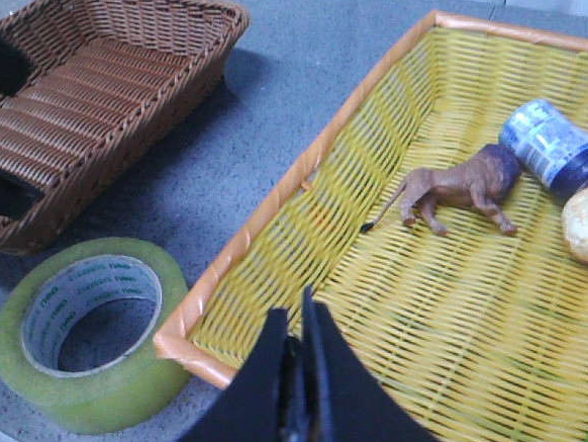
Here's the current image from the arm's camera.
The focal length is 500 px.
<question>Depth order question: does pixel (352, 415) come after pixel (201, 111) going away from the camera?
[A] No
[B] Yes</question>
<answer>A</answer>
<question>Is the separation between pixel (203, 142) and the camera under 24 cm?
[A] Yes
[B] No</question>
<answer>B</answer>
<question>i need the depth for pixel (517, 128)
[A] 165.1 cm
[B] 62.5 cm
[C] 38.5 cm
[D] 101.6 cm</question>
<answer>C</answer>
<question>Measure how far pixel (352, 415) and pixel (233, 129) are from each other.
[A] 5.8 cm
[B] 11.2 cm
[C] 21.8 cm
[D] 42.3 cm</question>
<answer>D</answer>
